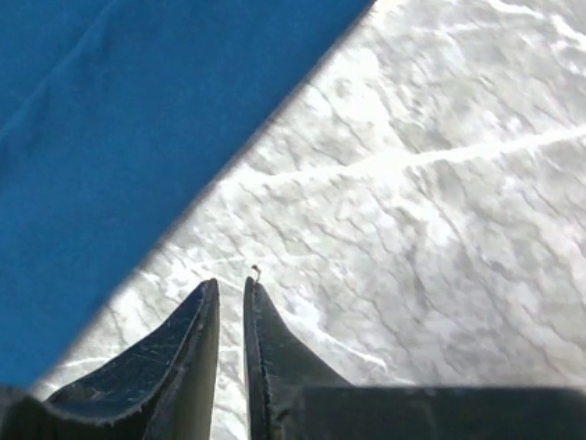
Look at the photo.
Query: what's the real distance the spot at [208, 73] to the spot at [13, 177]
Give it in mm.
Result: 106
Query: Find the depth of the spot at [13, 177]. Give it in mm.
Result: 245
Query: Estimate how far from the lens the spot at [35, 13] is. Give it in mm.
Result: 229
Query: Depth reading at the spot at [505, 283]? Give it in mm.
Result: 220
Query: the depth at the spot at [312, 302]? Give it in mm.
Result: 235
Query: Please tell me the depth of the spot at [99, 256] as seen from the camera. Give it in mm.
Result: 246
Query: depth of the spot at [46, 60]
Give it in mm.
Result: 232
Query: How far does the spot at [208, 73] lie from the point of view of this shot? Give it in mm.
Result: 221
